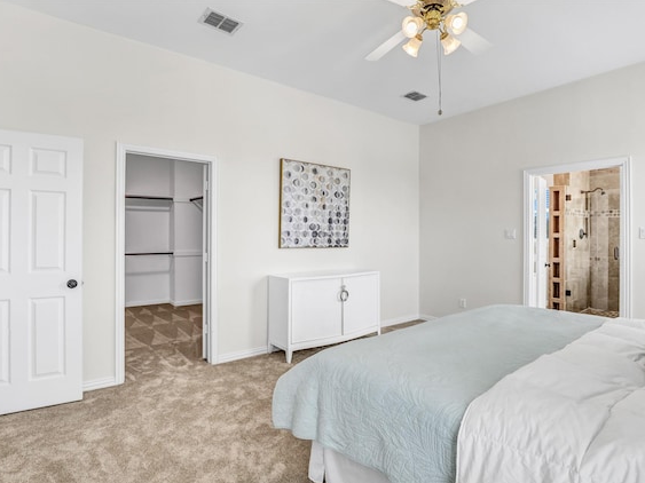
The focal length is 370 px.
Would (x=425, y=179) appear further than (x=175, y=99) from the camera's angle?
Yes

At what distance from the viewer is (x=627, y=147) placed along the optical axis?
3.45m

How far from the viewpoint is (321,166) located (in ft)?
14.2

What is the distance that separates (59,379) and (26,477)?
989 millimetres

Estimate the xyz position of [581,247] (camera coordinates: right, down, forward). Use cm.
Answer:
(404, 10, 567)

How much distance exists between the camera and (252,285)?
3829 mm

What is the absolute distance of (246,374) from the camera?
10.7 ft

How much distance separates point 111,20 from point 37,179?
4.35 feet

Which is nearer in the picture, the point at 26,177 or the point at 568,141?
the point at 26,177

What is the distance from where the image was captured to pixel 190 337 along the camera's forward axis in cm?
450

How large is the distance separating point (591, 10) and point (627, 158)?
1559 mm

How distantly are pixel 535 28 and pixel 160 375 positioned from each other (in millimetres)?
4151

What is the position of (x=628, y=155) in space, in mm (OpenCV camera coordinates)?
(2908, -822, 3440)

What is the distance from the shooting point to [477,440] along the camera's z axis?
40.7 inches

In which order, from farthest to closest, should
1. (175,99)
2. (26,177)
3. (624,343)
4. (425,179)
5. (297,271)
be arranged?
(425,179) > (297,271) > (175,99) > (26,177) > (624,343)

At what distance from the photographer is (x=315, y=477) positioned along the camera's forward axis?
1.73 meters

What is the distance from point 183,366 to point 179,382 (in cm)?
38

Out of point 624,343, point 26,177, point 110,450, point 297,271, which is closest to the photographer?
point 624,343

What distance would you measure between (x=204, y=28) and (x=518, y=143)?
11.5 feet

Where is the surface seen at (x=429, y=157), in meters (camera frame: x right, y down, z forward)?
(1.52, -1.20, 5.22)

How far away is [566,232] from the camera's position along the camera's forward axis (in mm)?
5423

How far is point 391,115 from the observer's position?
4905 mm

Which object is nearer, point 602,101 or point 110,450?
point 110,450
